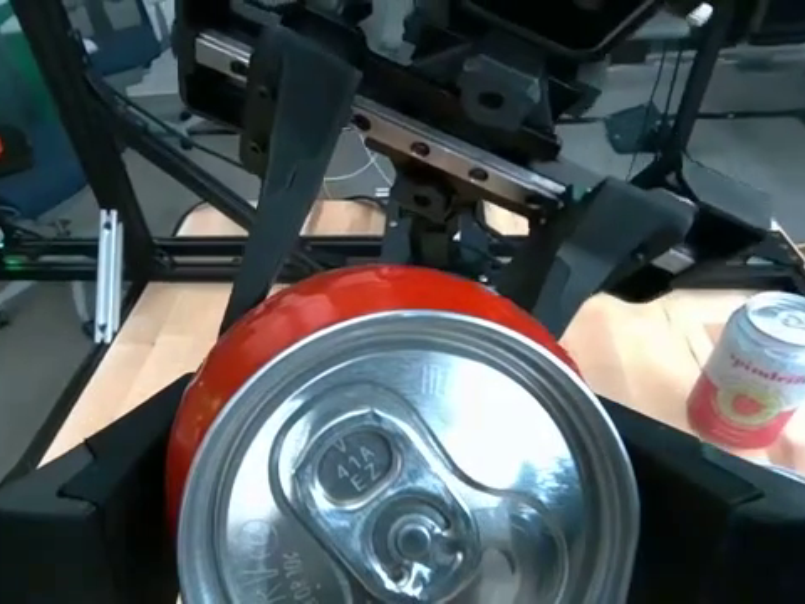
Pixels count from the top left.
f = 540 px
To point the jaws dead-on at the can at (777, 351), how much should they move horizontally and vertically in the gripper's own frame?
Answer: Right: 29.6 cm, down: 10.7 cm.
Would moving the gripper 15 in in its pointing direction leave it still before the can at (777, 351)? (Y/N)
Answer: N.
